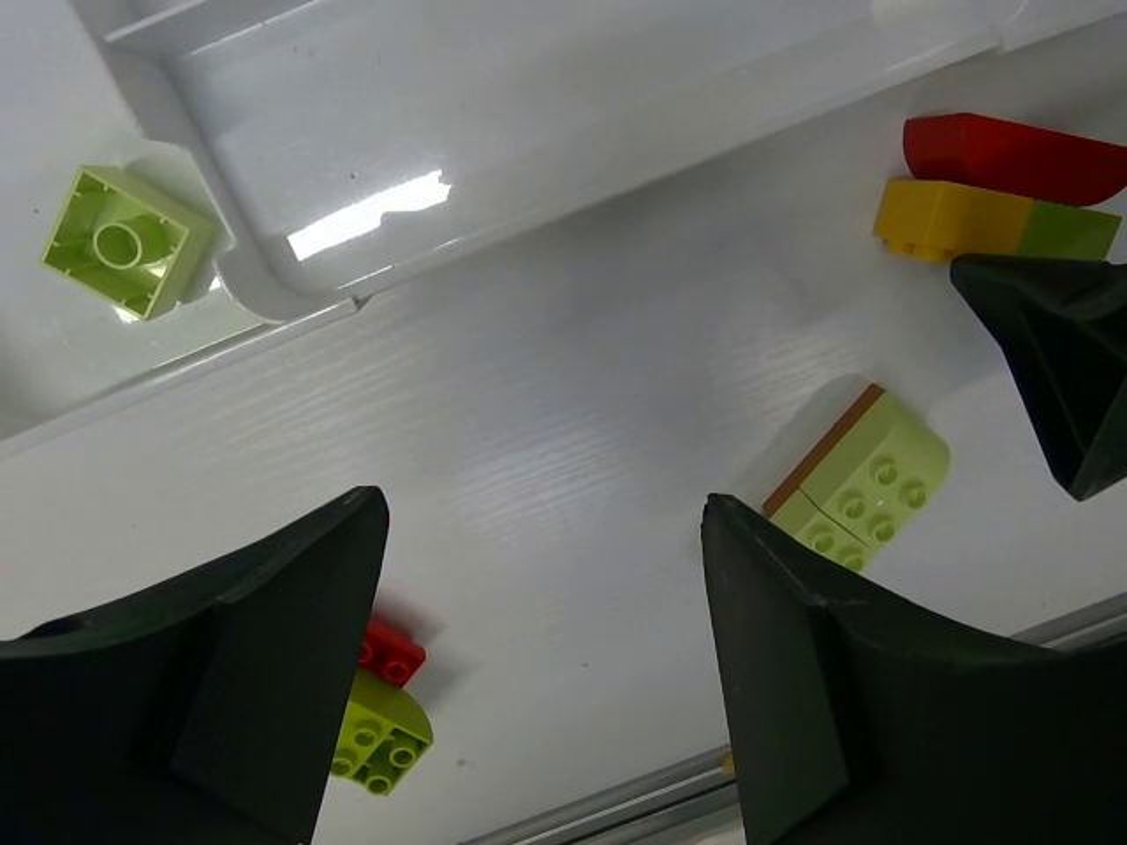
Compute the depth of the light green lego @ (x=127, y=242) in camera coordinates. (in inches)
The light green lego @ (x=127, y=242) appears at a camera distance of 7.8 in.

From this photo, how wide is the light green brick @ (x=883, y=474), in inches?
In reality, the light green brick @ (x=883, y=474) is 1.9 in wide.

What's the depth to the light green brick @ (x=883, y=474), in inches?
The camera sees the light green brick @ (x=883, y=474) at a depth of 9.5 in.

